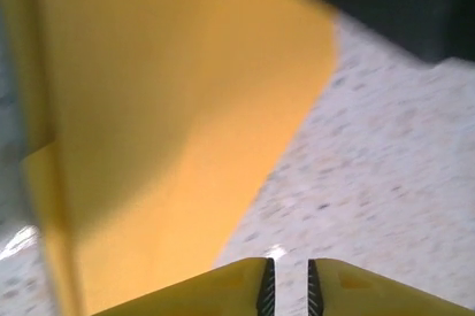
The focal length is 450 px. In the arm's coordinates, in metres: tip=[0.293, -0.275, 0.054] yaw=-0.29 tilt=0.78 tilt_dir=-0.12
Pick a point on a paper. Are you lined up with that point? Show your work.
Paper: pixel (148, 103)
Going straight down, the gripper lands at: (178, 197)
Gap right in the image ~ -0.005 m
Gap up in the image ~ 0.029 m
Image right, in the arm's axes = (cos(yaw), sin(yaw)) = (cos(-0.29), sin(-0.29)) = (0.958, -0.286)
Image up, in the arm's axes = (-sin(yaw), cos(yaw)) = (0.286, 0.958)
Move = gap right * image right + gap up * image up = -0.005 * (0.958, -0.286) + 0.029 * (0.286, 0.958) = (0.004, 0.029) m
New position = tip + move = (0.293, -0.275) + (0.004, 0.029) = (0.297, -0.246) m
Distance to move = sqrt(0.004**2 + 0.029**2) = 0.029 m
Lined up (within 0.02 m)? 0.029 >= 0.02, so no
